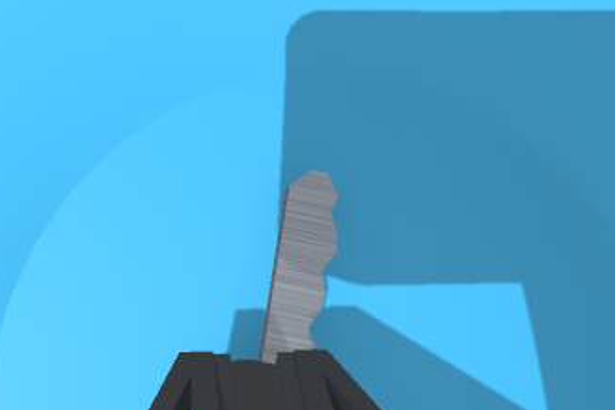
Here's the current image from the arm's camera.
- What lateral and vertical jog brings the TCP onto the line toward the plate at (x=148, y=151)?
- 0.012 m left and 0.005 m up
- What lateral and vertical jog brings the TCP onto the line toward point (x=269, y=127)?
- 0.007 m right and 0.007 m up
- side-to-side offset of the key at (x=284, y=332) from fingertips
- 0.007 m right
- What's the approach-axis offset to the plate at (x=148, y=151) from the fingertips?
A) 0.020 m B) 0.082 m C) 0.041 m D) 0.010 m
- C)
- Given the gripper's current pointing direction, how far ahead of the fingertips is the key at (x=284, y=332)?
- 0.022 m
